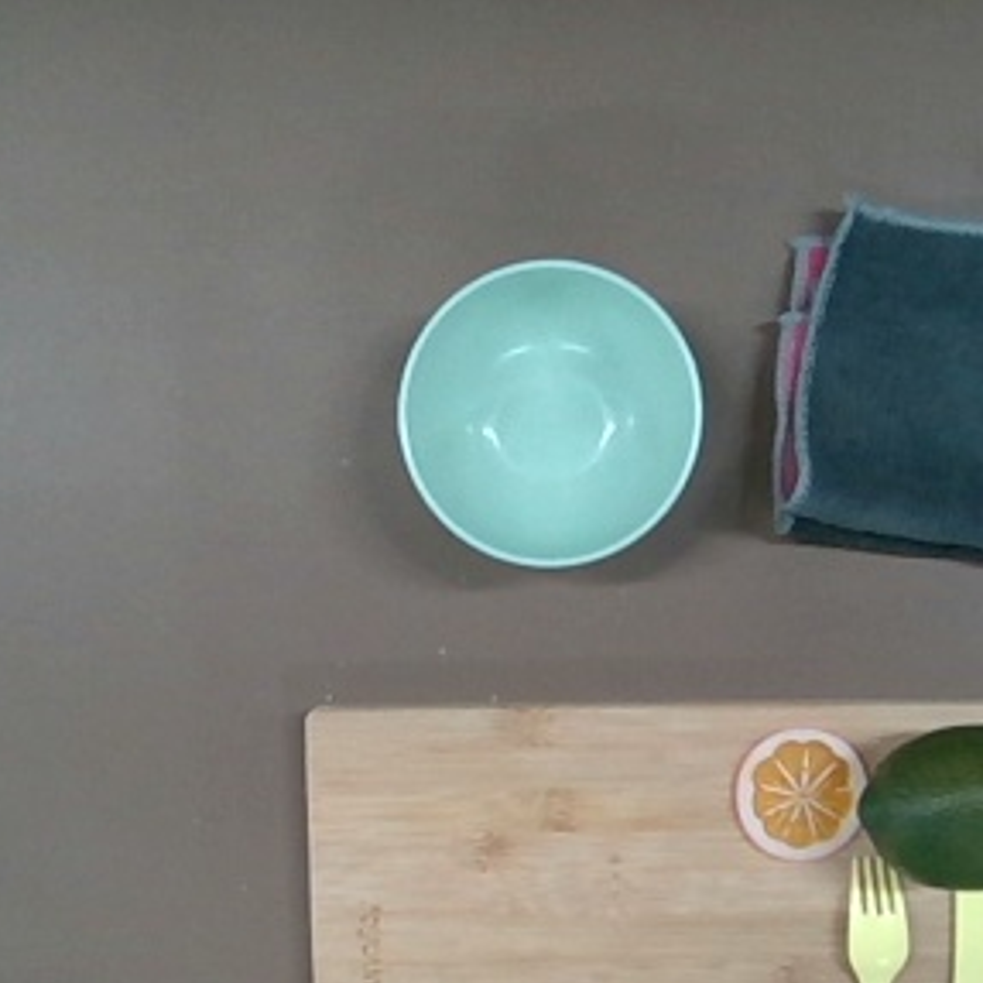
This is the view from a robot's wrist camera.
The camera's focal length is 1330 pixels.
Q1. Is the orange slice at (803, 782)'s pixel x-coordinate less than half the image width?
A: no B: yes
A1. A

Q2. Which half of the photo could be discarded by mistake without losing the orange slice at (803, 782), left or right?
A: left B: right
A2. A

